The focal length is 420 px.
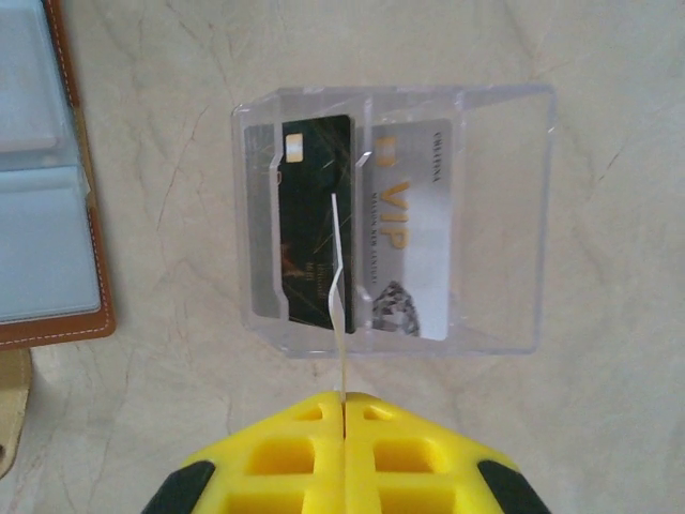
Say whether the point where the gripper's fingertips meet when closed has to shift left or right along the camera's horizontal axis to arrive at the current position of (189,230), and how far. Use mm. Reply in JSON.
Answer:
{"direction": "left", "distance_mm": 71}

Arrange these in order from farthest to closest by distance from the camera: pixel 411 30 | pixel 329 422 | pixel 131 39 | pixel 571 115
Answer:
pixel 571 115 > pixel 411 30 > pixel 131 39 > pixel 329 422

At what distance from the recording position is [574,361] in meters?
0.248

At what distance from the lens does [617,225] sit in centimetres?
24.0

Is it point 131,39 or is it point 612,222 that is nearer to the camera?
point 131,39

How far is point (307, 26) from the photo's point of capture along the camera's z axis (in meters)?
0.192

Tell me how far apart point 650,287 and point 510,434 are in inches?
4.81

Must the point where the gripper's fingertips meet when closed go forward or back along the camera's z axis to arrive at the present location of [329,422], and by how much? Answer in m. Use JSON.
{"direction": "back", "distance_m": 0.017}

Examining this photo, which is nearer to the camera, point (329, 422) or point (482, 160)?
point (329, 422)

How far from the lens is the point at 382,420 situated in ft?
0.255

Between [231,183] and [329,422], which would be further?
[231,183]

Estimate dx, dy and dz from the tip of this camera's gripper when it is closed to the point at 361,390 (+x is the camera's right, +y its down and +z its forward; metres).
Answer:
(0.011, 0.036, 0.133)

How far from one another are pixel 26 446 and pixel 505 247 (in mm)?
259

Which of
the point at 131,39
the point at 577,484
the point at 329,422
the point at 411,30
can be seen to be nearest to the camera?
the point at 329,422

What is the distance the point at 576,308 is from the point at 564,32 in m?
0.150

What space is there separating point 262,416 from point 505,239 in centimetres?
16.0

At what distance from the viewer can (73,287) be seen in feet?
0.597

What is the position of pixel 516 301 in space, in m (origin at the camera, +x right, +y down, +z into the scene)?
(0.100, 0.024, 0.235)

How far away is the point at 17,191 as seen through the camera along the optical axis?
0.170 m

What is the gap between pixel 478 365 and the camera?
0.237 meters

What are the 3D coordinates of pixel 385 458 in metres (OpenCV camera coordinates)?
(0.008, 0.034, 0.071)

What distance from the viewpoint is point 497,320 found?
234 mm

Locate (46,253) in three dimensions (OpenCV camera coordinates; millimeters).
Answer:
(-124, -2, 177)

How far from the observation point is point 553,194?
0.752 feet

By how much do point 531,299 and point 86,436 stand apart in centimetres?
24.3

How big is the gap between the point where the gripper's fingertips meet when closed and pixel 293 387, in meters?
0.132

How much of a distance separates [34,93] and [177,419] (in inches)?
6.21
